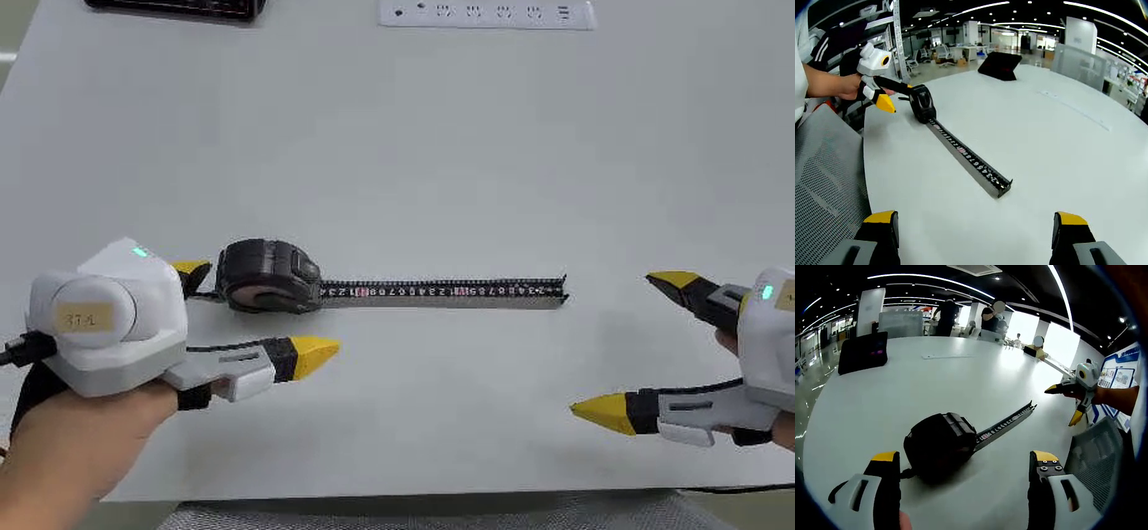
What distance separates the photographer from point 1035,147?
0.25 meters

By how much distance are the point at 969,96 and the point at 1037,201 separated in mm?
361

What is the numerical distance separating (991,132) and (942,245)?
225 millimetres

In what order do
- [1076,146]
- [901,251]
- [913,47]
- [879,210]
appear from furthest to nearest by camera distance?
[913,47]
[1076,146]
[879,210]
[901,251]

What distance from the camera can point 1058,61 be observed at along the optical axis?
92.5 centimetres

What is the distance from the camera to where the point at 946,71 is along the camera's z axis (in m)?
3.63

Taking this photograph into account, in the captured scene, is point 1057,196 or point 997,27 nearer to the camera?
point 1057,196

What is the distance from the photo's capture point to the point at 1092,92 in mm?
540

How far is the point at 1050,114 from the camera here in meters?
0.35

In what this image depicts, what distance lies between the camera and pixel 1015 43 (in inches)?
192.89

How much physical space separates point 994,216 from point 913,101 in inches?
11.91

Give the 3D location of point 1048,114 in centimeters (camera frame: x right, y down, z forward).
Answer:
(20.9, -5.3, 34.6)

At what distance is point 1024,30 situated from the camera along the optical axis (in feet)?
15.28

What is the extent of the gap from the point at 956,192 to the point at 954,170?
0.129 ft

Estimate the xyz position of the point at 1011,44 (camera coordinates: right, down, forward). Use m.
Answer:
(1.602, -3.664, 4.915)

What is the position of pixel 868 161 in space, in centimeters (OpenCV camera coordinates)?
(-22.1, 5.6, 24.1)

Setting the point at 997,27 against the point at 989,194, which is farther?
the point at 997,27

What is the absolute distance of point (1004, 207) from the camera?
0.16 metres

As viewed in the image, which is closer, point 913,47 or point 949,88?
point 949,88

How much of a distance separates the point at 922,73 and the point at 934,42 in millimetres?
2181

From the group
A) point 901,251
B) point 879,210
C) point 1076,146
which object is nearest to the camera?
point 901,251

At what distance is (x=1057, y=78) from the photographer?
665 millimetres

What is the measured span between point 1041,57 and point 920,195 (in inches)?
239.00
